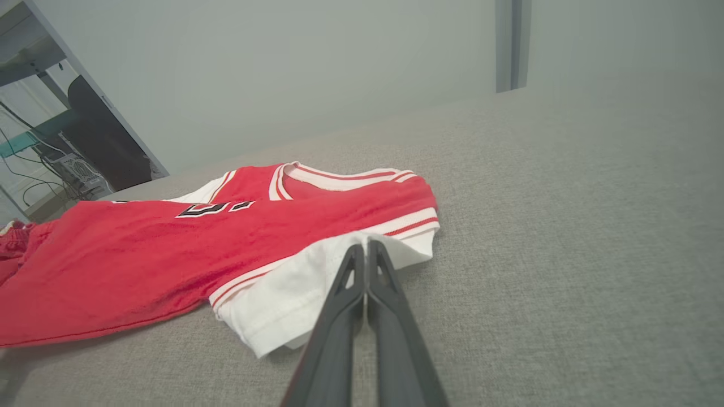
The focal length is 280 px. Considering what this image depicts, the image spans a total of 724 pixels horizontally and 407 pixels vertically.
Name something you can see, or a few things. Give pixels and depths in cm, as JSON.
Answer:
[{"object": "garment", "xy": [141, 249], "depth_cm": 21.6}]

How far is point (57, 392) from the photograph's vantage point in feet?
0.586

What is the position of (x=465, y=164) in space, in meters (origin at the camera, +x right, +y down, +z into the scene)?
(0.090, -0.032, 0.238)

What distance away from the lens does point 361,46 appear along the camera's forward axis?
0.585 meters

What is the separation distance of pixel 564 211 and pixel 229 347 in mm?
220

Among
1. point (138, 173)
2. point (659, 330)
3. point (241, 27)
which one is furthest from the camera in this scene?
point (138, 173)

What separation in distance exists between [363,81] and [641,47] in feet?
1.890

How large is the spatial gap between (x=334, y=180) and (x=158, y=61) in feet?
2.174

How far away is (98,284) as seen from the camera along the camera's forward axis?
201 mm

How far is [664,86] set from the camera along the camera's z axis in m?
0.266

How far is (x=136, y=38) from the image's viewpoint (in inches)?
23.78

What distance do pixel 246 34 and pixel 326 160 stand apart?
45.8 centimetres

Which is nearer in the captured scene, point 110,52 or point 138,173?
point 110,52

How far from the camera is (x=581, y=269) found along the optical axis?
0.142 metres

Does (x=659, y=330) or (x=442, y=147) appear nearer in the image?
(x=659, y=330)

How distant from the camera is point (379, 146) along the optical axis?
31.1cm

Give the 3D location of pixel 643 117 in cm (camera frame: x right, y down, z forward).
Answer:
(24.3, -7.2, 22.9)

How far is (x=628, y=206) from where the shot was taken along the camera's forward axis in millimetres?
163
